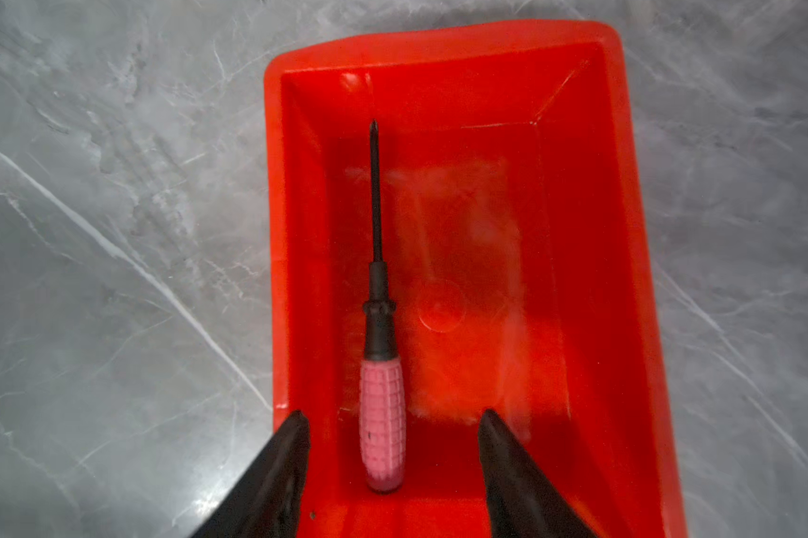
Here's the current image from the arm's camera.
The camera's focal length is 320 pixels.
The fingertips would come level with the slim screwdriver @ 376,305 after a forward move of 0.061 meters.
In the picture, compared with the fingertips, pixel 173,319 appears higher.
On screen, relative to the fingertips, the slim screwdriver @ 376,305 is higher.
